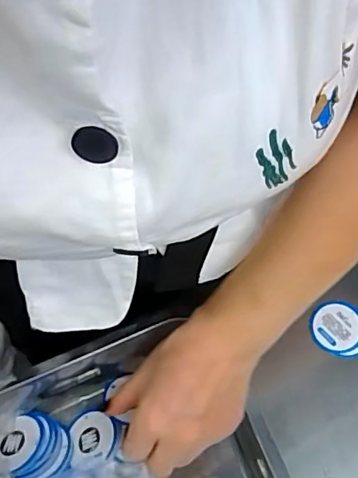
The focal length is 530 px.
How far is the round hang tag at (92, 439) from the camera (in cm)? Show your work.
Endpoints: (92, 410), (92, 462)
Physical size ~ 4.1 cm
Apparent size = 462 - 410 = 52 px
Distance = focal length * physical size / apparent size = 530 * 4.1 / 52 = 41.8 cm
